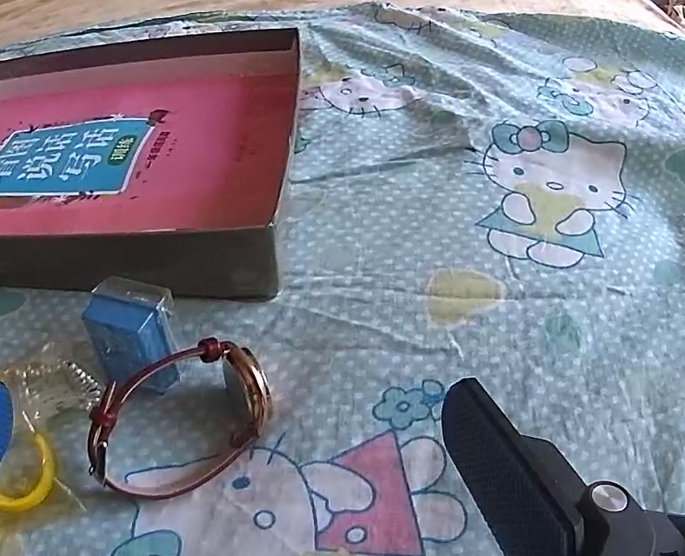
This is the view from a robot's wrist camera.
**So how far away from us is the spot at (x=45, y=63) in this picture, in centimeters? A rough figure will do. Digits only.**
37

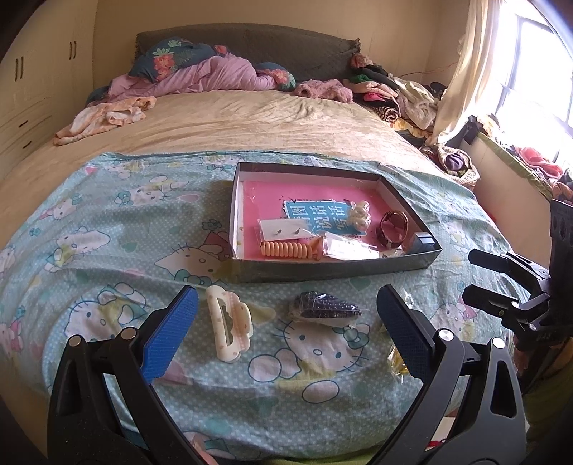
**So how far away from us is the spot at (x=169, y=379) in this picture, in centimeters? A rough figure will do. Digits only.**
15

